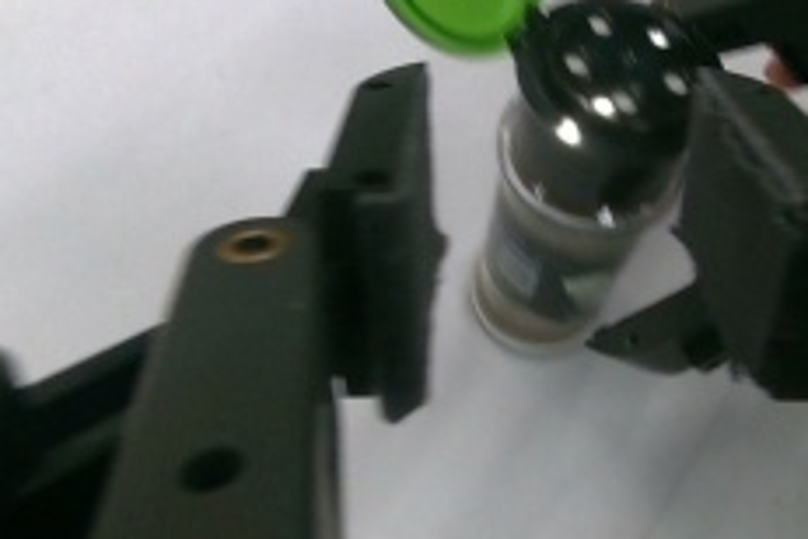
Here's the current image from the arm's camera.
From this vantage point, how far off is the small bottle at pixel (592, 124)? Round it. 5 in
